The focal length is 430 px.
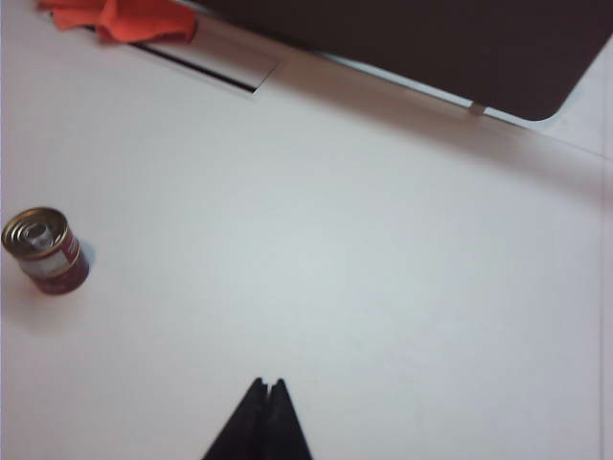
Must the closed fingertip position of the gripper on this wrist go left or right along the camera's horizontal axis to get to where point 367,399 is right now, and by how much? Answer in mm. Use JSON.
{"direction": "right", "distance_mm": 61}

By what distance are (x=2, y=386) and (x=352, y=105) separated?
54.6cm

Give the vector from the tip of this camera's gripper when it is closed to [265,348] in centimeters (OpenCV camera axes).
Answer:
(-3.7, 8.1, 33.5)

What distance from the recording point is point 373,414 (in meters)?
0.41

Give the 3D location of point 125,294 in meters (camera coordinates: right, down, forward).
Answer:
(-0.190, 0.067, 0.446)

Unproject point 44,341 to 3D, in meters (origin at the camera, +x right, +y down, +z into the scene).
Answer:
(-0.251, 0.106, 0.410)

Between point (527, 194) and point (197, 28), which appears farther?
point (197, 28)

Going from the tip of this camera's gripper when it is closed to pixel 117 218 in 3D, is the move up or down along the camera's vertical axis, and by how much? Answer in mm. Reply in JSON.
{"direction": "up", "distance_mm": 49}

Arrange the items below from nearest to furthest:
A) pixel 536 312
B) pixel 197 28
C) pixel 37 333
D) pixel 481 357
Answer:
pixel 37 333, pixel 481 357, pixel 536 312, pixel 197 28

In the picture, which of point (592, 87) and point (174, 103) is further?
point (592, 87)

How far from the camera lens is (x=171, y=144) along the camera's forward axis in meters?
0.57

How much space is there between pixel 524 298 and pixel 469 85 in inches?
12.78

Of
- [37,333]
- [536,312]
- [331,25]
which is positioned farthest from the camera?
[331,25]

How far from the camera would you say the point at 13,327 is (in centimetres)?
41.4

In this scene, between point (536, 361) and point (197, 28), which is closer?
point (536, 361)

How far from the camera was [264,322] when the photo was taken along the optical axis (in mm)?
446

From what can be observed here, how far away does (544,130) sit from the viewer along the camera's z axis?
26.89 inches

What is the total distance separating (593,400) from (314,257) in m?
0.32

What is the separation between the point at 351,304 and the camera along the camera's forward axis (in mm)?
469

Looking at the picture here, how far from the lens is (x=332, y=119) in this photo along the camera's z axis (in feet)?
2.10

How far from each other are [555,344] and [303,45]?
0.58 meters

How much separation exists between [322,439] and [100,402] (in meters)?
0.20

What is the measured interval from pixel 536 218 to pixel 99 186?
552mm

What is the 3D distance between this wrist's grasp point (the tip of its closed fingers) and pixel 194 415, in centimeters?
33.2

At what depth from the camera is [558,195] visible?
1.979ft

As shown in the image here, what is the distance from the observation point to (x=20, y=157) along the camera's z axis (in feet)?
1.75

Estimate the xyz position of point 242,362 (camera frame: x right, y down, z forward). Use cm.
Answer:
(-6.7, 12.9, 42.0)
